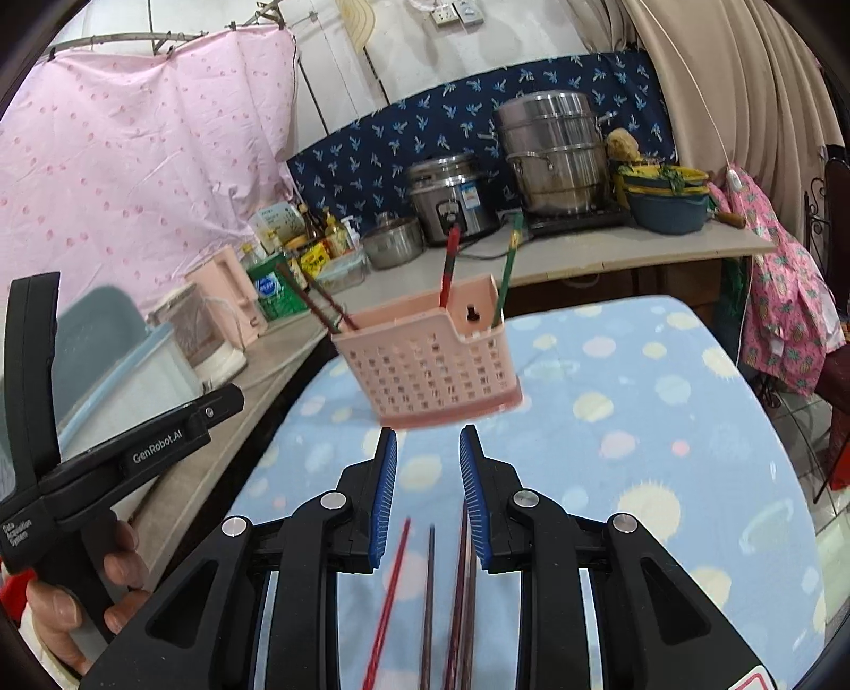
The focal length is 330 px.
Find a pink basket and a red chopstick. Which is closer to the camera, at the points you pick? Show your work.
Pink basket: at (426, 365), depth ≈ 35.5 cm
Red chopstick: at (450, 267), depth ≈ 29.7 cm
Depths: 29.7 < 35.5
Answer: red chopstick
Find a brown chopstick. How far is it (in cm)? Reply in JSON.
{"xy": [429, 578], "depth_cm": 23.5}
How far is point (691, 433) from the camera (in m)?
0.242
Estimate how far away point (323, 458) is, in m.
0.412
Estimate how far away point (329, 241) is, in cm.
106.7
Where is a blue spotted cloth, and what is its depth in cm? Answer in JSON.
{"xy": [638, 417], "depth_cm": 28.8}
